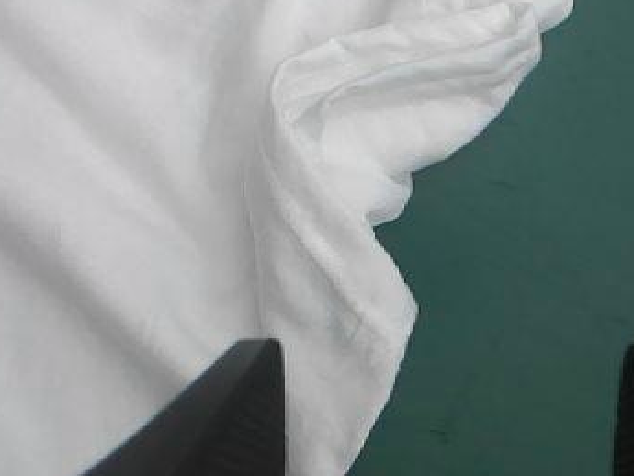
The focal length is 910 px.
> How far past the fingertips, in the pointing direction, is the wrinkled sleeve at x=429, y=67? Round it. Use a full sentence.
Moving straight along its axis, the tool tip reaches the level of the wrinkled sleeve at x=429, y=67 after 0.16 m.
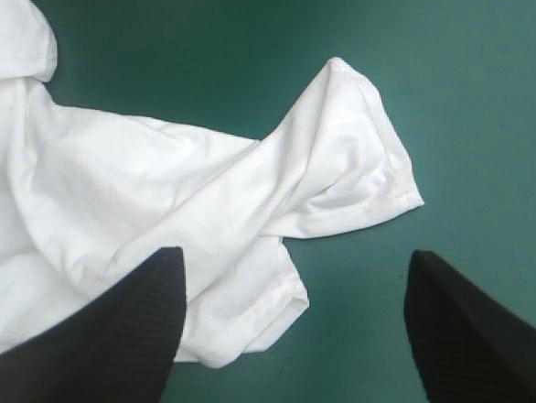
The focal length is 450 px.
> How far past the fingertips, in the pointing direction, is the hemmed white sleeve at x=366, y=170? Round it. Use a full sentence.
Moving straight along its axis, the tool tip reaches the level of the hemmed white sleeve at x=366, y=170 after 0.24 m.
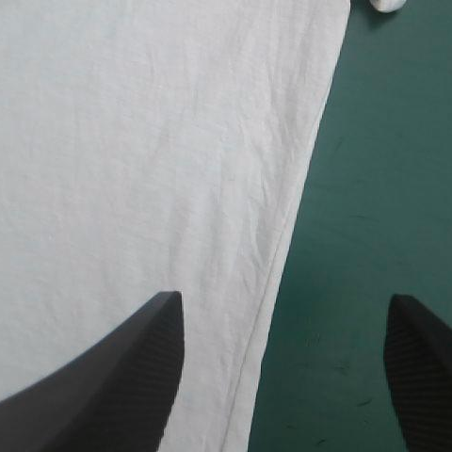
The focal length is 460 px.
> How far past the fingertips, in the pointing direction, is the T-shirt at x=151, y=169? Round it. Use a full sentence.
Moving straight along its axis, the tool tip reaches the level of the T-shirt at x=151, y=169 after 0.15 m.
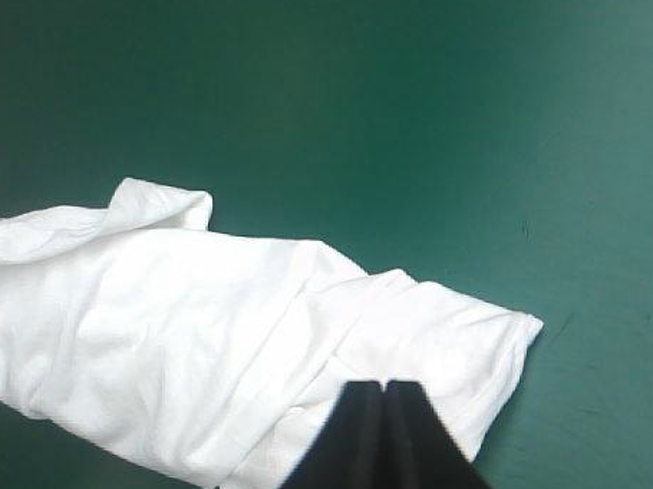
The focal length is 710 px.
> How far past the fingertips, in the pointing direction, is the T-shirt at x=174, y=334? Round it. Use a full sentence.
Moving straight along its axis, the tool tip reaches the level of the T-shirt at x=174, y=334 after 0.24 m.
